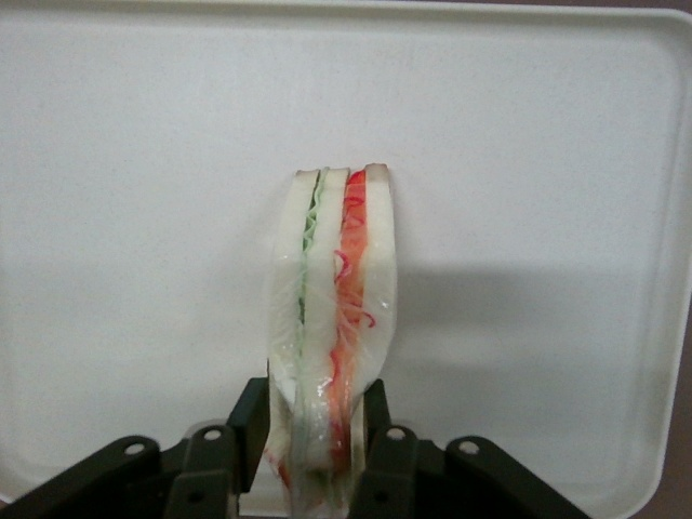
how much do we shift the wrist sideways to center the fingers on the sandwich near x=329, y=323
[millimetres] A rough figure will do.

5 mm right

Teleop check: in the wrist view, should I jog up or down to line up with the sandwich near x=329, y=323, and how far (millimetres)? A rough figure will do.

34 mm up

